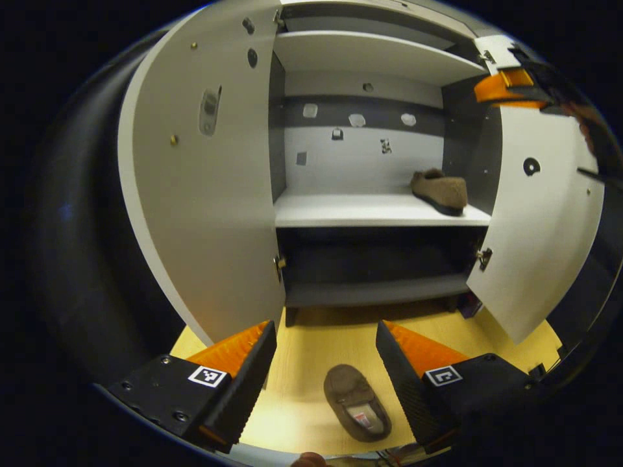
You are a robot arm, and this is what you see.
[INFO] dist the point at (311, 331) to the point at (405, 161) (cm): 59.0
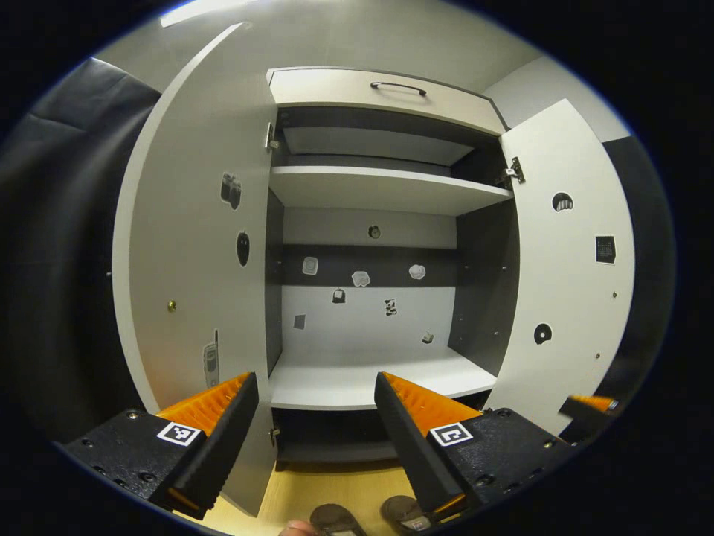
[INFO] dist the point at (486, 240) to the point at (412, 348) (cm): 38.3
